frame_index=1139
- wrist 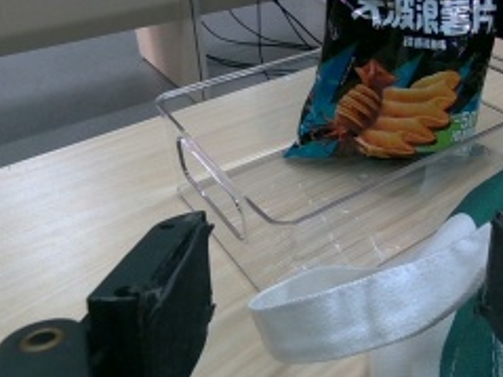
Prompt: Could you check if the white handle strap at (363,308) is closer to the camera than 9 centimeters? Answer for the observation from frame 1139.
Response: no

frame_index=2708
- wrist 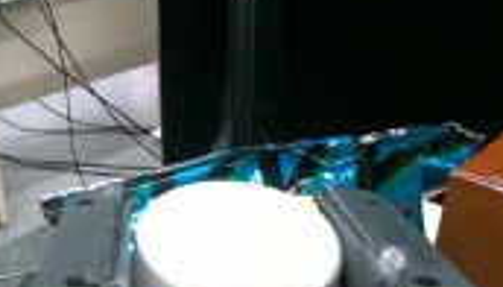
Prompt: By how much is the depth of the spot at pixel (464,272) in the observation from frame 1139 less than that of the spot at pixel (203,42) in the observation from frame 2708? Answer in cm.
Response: 128.0 centimeters

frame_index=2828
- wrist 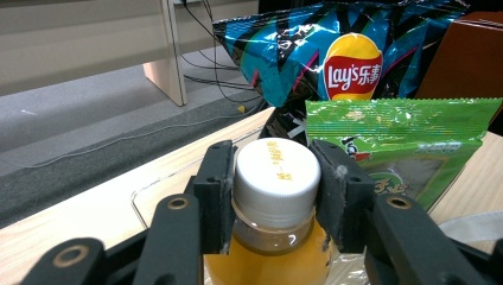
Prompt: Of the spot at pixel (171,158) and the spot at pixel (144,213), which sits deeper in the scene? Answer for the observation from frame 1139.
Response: the spot at pixel (171,158)

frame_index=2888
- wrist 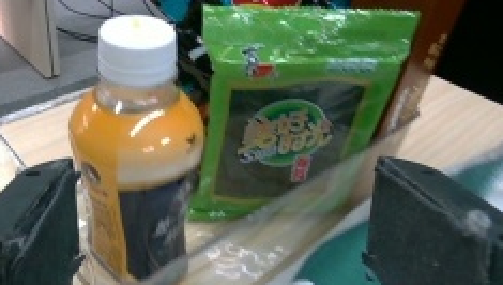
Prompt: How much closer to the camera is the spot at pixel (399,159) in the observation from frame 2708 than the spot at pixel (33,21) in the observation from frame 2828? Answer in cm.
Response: 73.6 centimeters

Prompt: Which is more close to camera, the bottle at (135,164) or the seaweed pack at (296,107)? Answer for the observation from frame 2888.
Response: the bottle

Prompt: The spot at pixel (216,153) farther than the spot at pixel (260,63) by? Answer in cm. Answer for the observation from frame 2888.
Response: approx. 3.9 centimeters

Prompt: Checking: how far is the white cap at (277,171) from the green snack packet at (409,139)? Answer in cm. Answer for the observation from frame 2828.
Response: approx. 11.9 centimeters

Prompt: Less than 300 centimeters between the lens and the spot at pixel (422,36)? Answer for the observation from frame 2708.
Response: yes

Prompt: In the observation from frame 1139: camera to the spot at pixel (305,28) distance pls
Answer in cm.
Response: approx. 201.9 centimeters

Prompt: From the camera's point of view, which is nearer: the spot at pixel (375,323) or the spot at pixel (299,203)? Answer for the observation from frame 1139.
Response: the spot at pixel (375,323)

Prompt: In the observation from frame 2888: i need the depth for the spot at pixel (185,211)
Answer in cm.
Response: approx. 22.0 centimeters

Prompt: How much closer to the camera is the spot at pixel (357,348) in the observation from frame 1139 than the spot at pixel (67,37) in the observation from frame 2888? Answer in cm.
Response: 178.5 centimeters

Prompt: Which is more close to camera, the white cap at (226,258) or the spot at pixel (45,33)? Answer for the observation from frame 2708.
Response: the white cap at (226,258)

